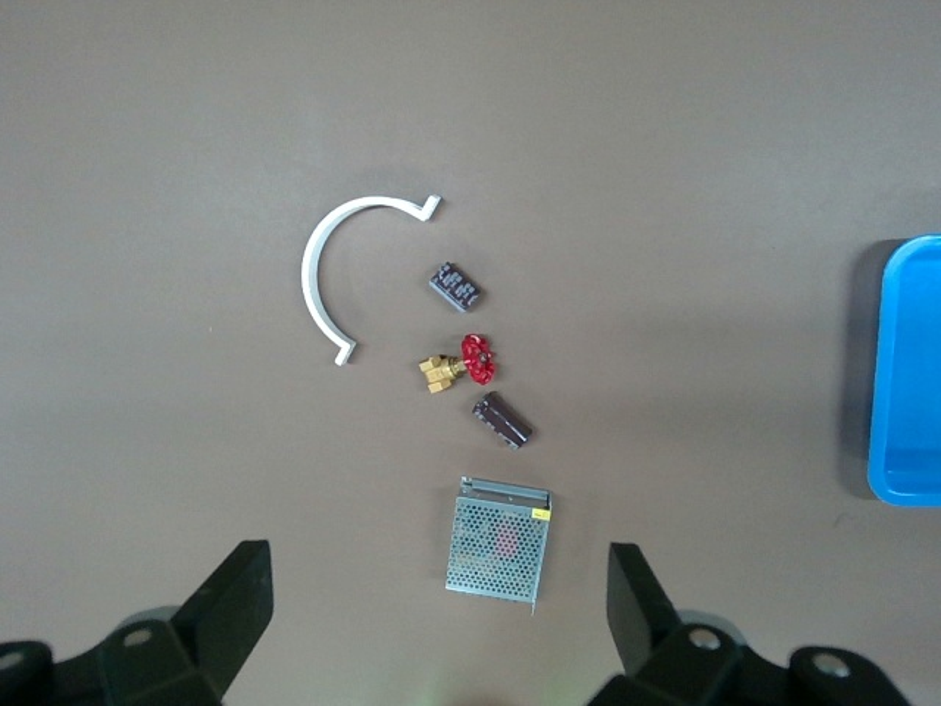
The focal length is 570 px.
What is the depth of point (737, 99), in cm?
53.5
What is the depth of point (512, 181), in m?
0.567
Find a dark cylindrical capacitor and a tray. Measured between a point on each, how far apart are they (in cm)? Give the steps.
Dark cylindrical capacitor: pixel (503, 419), depth ≈ 59.0 cm
Tray: pixel (909, 377), depth ≈ 56.4 cm
Gap in the image plane ≈ 40.7 cm
Depth gap = 59.0 - 56.4 = 2.6 cm
Total distance = sqrt(gap in the image plane^2 + depth gap^2) = sqrt(40.7^2 + 2.6^2) = 40.8 cm
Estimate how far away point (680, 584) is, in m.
0.628
